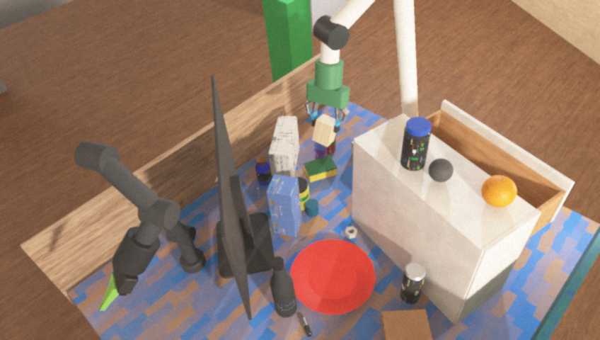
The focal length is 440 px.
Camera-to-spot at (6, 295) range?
2.25 meters
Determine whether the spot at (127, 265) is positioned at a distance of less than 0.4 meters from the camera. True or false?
false
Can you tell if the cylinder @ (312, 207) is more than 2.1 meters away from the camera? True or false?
false
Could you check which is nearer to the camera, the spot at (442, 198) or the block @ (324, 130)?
the spot at (442, 198)
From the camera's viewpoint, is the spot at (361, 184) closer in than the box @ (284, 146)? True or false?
true
